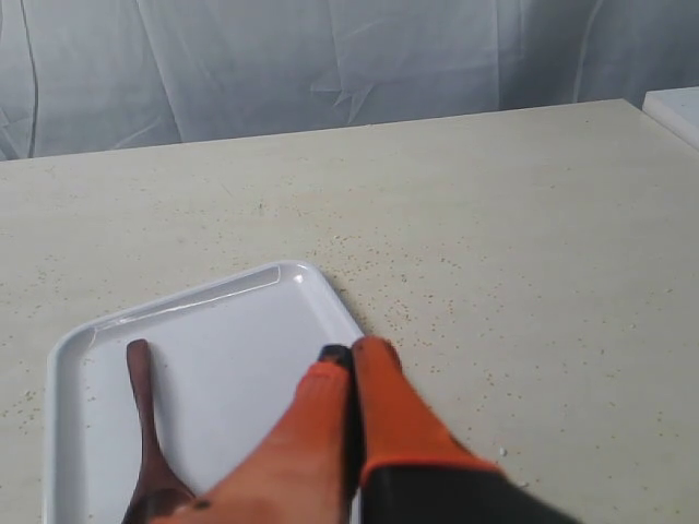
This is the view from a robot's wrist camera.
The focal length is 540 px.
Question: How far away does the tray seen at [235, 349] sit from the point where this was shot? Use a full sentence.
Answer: The camera sees the tray seen at [235, 349] at a depth of 37.1 cm.

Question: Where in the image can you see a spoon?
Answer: [143, 431]

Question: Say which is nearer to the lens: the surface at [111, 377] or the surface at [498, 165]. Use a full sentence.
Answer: When the surface at [111, 377] and the surface at [498, 165] are compared by distance to the camera, the closer is the surface at [111, 377].

